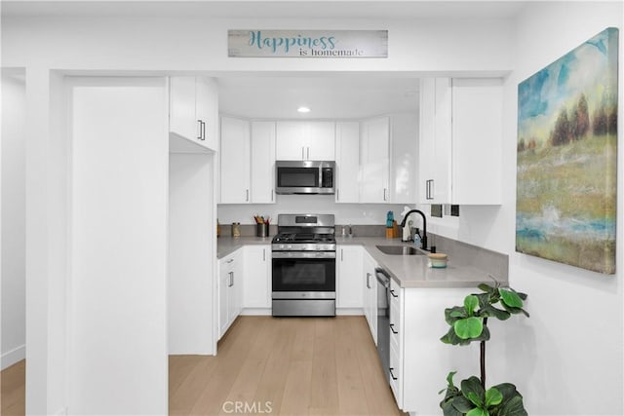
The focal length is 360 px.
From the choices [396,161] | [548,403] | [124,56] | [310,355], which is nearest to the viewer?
[548,403]

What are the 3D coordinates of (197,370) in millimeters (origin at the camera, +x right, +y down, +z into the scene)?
(-924, 1314, 2869)

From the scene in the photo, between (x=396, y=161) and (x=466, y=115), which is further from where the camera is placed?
(x=396, y=161)

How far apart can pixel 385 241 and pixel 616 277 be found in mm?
2964

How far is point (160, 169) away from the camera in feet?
7.05

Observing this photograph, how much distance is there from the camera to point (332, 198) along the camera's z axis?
4.78 m

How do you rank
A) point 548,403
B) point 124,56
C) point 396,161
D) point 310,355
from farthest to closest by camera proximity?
1. point 396,161
2. point 310,355
3. point 124,56
4. point 548,403

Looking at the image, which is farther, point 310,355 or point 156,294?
point 310,355

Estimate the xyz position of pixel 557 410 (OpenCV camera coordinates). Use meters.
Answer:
(1.13, 0.94, 1.64)

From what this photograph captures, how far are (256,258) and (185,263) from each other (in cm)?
107

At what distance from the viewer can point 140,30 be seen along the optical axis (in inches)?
79.1

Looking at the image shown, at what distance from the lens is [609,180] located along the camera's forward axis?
4.20 ft

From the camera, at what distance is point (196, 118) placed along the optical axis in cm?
271

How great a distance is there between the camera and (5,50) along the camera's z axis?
2033mm

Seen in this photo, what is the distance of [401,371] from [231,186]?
295 cm

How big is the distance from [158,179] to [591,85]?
7.13ft

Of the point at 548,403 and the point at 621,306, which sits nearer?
the point at 621,306

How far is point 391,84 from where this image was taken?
3076 millimetres

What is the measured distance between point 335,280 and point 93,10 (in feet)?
10.6

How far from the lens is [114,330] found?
216cm

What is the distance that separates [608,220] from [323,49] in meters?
1.56

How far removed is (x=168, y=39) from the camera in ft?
6.59

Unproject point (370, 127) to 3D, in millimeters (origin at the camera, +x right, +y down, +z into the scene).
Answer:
(712, -993, 4363)
